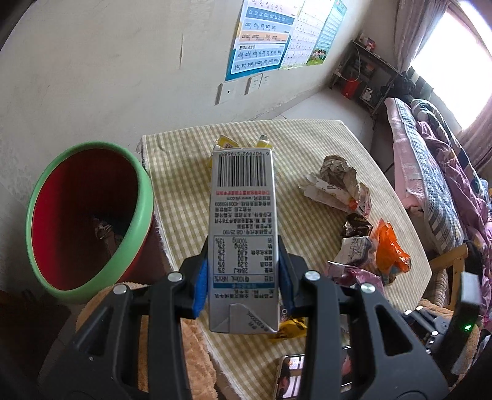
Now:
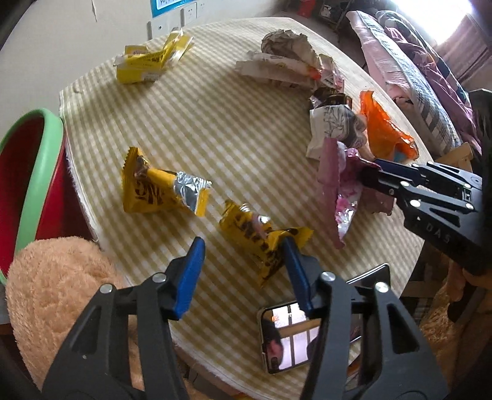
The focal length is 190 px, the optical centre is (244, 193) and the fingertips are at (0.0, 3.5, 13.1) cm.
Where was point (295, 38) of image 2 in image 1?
[347, 171]
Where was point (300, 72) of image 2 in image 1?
[343, 202]
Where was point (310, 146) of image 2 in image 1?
[335, 262]
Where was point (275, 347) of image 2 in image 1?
[285, 381]
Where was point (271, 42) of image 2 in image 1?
[330, 170]
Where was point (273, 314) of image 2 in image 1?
[290, 360]
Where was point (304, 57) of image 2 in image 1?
[349, 188]
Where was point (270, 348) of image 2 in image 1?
[282, 381]
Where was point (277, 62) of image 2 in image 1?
[330, 192]
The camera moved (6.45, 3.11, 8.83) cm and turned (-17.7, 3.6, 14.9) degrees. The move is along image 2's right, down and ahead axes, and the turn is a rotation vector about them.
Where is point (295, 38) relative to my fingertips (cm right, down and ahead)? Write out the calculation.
Same point in image 1: (347, 171)
Lens distortion: too large to triangulate
Depth ≈ 16.8 cm
Right of the camera ≈ 6.3 cm
Down from the camera ≈ -19.2 cm
Offset = (right, down, depth) - fingertips = (6.3, -19.2, 16.8) - (0.0, 3.5, 13.1) = (6.3, -22.7, 3.7) cm
Between the fingers? no
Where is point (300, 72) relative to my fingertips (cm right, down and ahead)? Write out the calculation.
Same point in image 1: (343, 202)
Lens distortion: too large to triangulate
Depth ≈ 18.0 cm
Right of the camera ≈ 6.4 cm
Down from the camera ≈ -14.1 cm
Offset = (right, down, depth) - fingertips = (6.4, -14.1, 18.0) - (0.0, 3.5, 13.1) = (6.4, -17.6, 4.9) cm
Between the fingers? no
